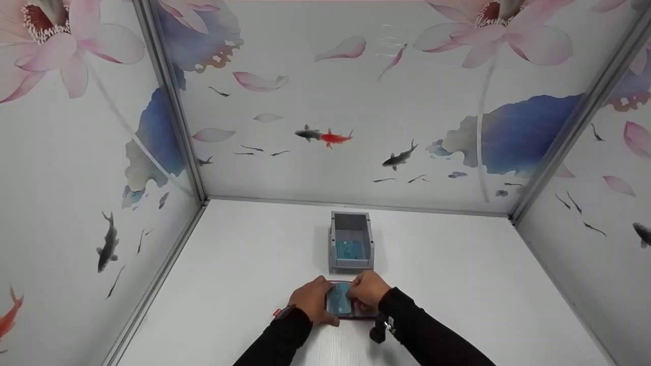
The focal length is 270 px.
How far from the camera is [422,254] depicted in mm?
820

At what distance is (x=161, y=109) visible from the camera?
0.786m

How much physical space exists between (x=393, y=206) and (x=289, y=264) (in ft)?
1.556

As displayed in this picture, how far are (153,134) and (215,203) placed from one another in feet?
1.109

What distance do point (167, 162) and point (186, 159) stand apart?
0.087 metres

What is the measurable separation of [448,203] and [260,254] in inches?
28.39

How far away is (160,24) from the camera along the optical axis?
708mm

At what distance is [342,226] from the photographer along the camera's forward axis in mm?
908

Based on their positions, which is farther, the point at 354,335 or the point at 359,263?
the point at 359,263

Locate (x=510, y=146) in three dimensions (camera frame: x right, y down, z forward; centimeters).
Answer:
(62.0, -11.8, 88.4)

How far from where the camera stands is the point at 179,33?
0.725 metres

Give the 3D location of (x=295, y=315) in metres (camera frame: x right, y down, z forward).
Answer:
(-0.052, 0.281, 0.569)

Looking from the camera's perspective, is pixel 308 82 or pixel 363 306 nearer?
pixel 363 306

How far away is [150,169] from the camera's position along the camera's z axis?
0.762 m

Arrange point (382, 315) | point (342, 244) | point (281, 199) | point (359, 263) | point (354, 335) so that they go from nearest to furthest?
point (382, 315) → point (354, 335) → point (359, 263) → point (342, 244) → point (281, 199)

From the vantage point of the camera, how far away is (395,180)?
99.1cm

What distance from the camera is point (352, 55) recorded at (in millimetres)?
730

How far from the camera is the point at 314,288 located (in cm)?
66.8

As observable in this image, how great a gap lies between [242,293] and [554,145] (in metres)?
1.045

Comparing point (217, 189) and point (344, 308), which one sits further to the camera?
point (217, 189)

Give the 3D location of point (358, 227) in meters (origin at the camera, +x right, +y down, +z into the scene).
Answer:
(0.126, 0.152, 0.903)

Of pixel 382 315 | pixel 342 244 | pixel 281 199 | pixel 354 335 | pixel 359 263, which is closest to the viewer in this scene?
pixel 382 315

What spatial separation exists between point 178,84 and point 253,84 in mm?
223
